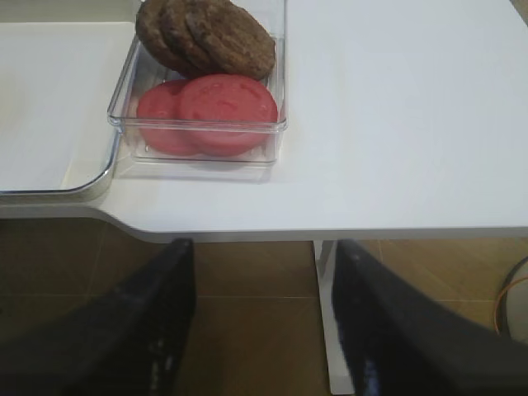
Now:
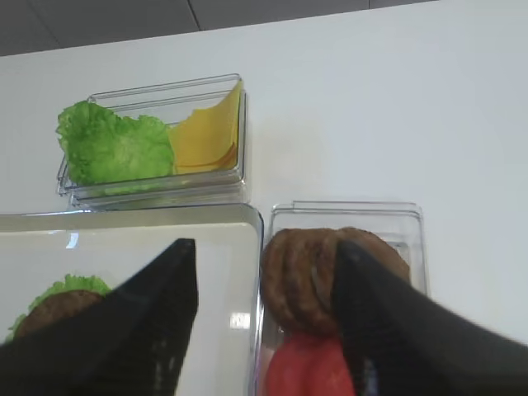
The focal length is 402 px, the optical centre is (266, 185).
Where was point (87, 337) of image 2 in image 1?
on the gripper
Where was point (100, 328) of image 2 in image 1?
on the gripper
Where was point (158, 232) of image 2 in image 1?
[34, 26]
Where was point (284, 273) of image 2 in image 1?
[160, 15]
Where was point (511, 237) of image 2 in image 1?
[358, 37]
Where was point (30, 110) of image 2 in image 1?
out of view
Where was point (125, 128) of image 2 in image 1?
out of view
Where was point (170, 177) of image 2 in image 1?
out of view
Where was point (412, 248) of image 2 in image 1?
[280, 40]
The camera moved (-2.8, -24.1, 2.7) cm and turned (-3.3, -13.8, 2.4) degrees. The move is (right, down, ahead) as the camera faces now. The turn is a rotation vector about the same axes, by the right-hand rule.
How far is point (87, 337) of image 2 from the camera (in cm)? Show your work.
Same point in image 1: it moves with the camera, so can't triangulate
Estimated depth ≈ 6.5 cm
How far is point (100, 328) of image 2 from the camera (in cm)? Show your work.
Same point in image 1: it moves with the camera, so can't triangulate
Estimated depth ≈ 6.9 cm
